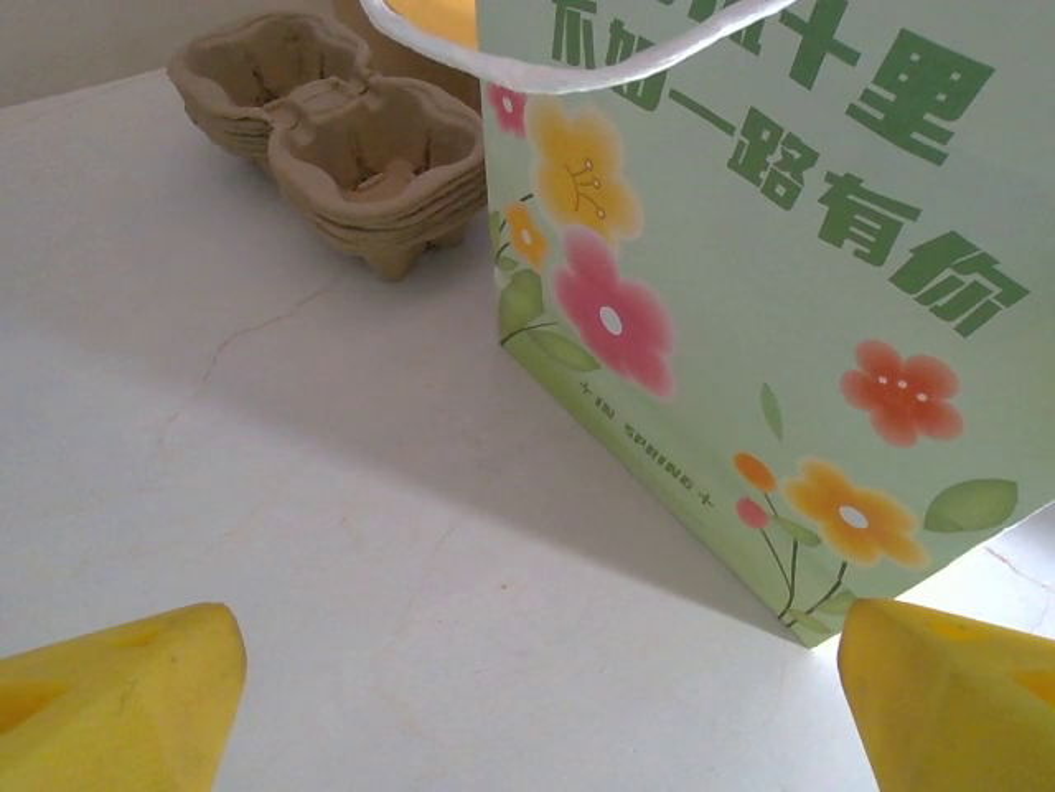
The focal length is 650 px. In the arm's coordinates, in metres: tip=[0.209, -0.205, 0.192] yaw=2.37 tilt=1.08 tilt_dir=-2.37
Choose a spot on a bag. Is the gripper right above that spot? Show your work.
Bag: pixel (775, 248)
Going straight down, the gripper lands at: (519, 774)
Offset right in the picture ≈ 0.061 m
Offset up in the picture ≈ 0.099 m
Picture right, in the arm's axes = (cos(yaw), sin(yaw)) = (cos(2.37), sin(2.37)) = (-0.717, 0.697)
Picture up, in the arm's axes = (-sin(yaw), cos(yaw)) = (-0.697, -0.717)
Move = offset right · picture right + offset up · picture up = 0.061 · (-0.717, 0.697) + 0.099 · (-0.697, -0.717) = (-0.113, -0.028) m
Target = tip + move = (0.209, -0.205) + (-0.113, -0.028) = (0.096, -0.233) m
Length of the move = √((-0.113)² + (-0.028)²) = 0.116 m
Lined up (within 0.02 m)? 0.116 ≥ 0.02, so no
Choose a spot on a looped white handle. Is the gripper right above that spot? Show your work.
Looped white handle: pixel (533, 78)
Going straight down, the gripper lands at: (519, 774)
Offset right in the picture ≈ -0.001 m
Offset up in the picture ≈ 0.114 m
Picture right, in the arm's axes = (cos(yaw), sin(yaw)) = (cos(2.37), sin(2.37)) = (-0.717, 0.697)
Picture up, in the arm's axes = (-sin(yaw), cos(yaw)) = (-0.697, -0.717)
Move = offset right · picture right + offset up · picture up = -0.001 · (-0.717, 0.697) + 0.114 · (-0.697, -0.717) = (-0.079, -0.082) m
Target = tip + move = (0.209, -0.205) + (-0.079, -0.082) = (0.130, -0.287) m
Length of the move = √((-0.079)² + (-0.082)²) = 0.114 m
Lined up (within 0.02 m)? 0.114 ≥ 0.02, so no
